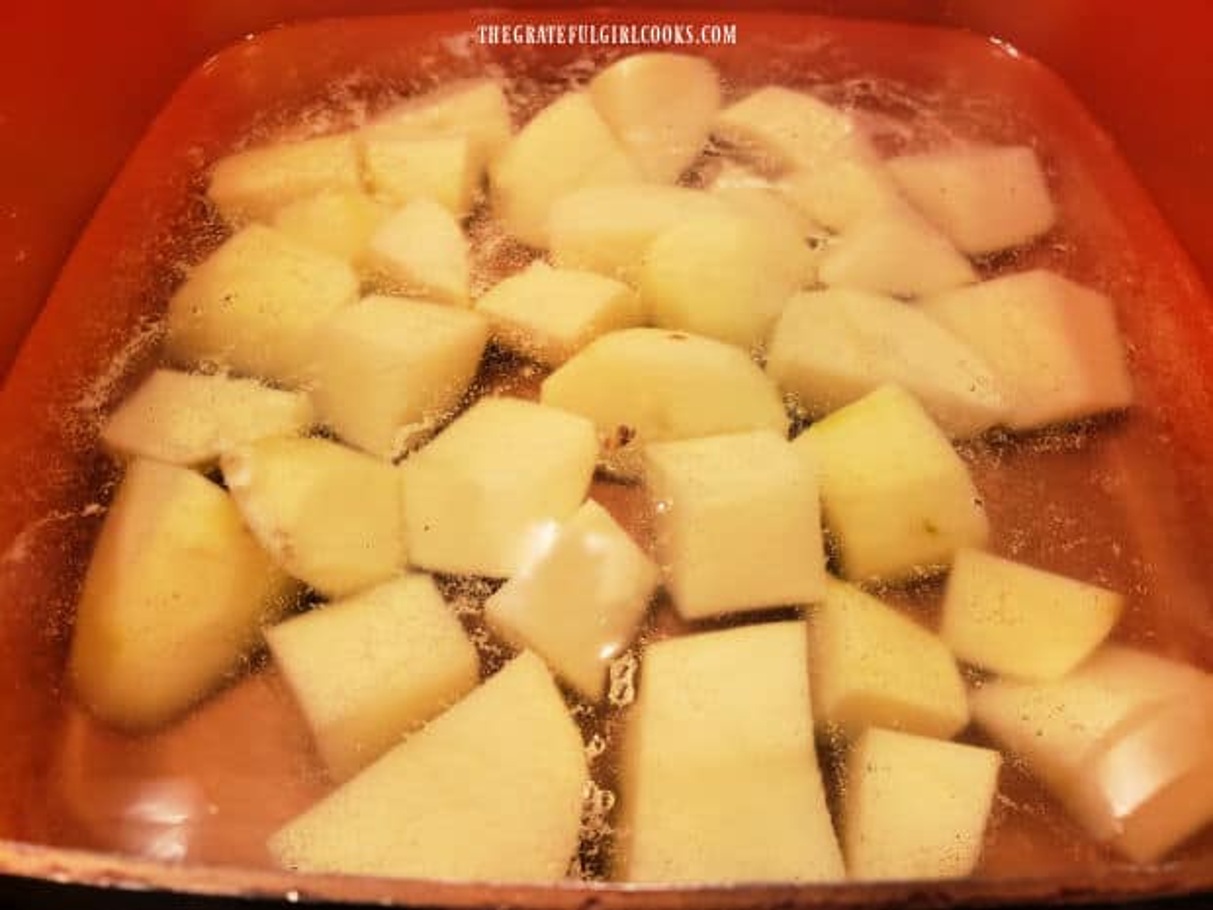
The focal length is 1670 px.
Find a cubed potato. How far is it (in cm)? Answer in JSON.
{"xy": [458, 795], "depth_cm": 25.7}
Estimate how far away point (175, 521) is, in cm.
28.6
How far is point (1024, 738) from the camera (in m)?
0.28
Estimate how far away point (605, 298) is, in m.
0.32
